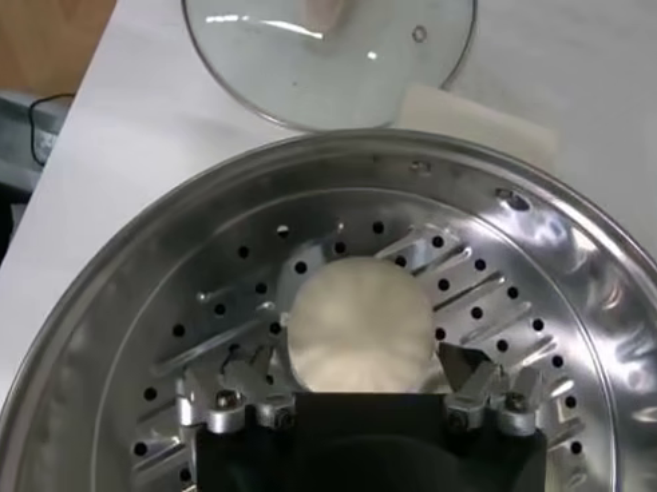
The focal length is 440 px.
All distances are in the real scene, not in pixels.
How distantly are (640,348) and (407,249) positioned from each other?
120 mm

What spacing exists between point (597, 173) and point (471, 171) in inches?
11.76

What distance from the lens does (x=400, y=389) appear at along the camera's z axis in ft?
0.671

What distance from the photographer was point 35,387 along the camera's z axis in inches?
6.67

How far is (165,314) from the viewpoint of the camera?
0.790 ft

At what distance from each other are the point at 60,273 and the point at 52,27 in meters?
1.176

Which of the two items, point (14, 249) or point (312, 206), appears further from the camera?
point (14, 249)

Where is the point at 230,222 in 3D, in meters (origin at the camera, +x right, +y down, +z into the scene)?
(-0.054, -0.013, 0.244)

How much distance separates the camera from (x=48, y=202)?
392 mm

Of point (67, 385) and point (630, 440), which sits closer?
point (67, 385)

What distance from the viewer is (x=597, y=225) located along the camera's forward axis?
18.2 cm

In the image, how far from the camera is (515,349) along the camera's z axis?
24.5 cm

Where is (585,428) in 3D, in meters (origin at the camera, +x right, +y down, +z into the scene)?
(0.143, 0.102, 0.240)

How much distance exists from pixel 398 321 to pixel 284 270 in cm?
7.6

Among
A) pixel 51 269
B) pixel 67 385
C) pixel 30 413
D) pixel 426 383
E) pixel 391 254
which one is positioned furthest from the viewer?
pixel 51 269

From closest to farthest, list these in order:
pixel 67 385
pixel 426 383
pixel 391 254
pixel 67 385
pixel 426 383
pixel 391 254

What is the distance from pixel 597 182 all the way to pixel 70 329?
44.4 centimetres

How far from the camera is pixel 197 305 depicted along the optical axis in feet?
0.800

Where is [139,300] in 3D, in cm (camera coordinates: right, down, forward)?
(-9.8, 2.8, 22.8)

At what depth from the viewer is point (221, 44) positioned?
417 millimetres

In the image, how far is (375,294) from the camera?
0.206 meters
